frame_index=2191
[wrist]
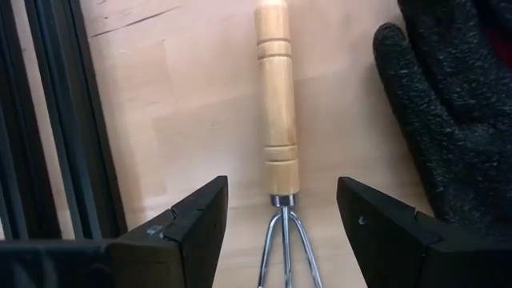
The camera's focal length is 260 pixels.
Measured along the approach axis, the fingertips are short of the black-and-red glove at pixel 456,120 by 0.5 in.
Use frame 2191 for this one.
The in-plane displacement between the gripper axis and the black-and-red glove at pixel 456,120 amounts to 3.0 in right and 1.1 in up.
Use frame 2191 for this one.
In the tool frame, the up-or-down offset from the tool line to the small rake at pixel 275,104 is 1.2 in up.
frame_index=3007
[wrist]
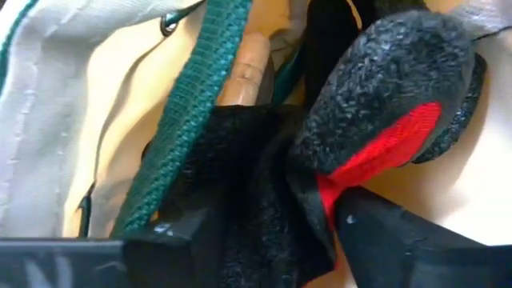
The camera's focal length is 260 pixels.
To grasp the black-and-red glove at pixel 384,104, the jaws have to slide right.
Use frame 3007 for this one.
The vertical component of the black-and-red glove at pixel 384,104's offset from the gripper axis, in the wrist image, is 1.6 in up.
